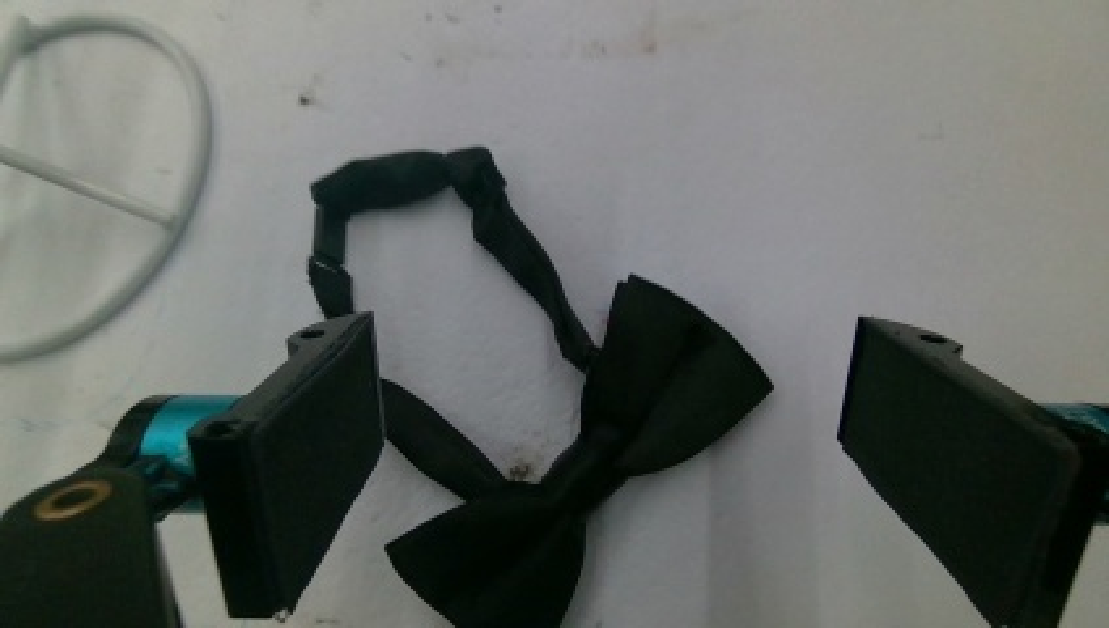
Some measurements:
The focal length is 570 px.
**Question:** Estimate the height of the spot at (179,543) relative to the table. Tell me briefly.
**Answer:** Its height is 0.0 cm.

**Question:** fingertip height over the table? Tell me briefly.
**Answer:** The drop is 4.8 cm.

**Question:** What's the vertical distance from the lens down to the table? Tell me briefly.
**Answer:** It's 16.0 cm up.

